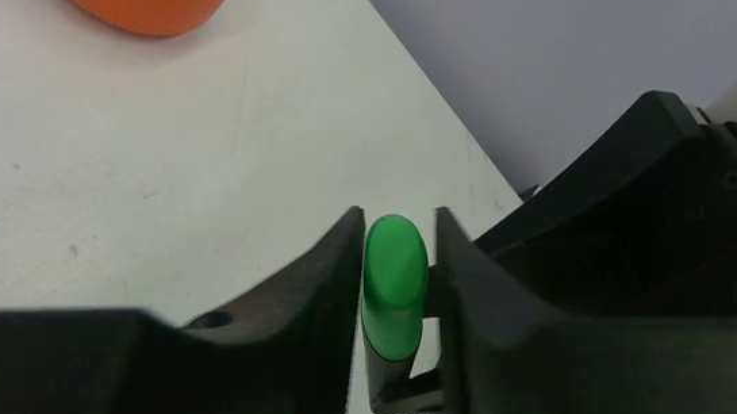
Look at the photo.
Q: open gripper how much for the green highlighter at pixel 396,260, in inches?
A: 0.6 inches
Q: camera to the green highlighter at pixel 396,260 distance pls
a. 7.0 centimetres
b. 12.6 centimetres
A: b
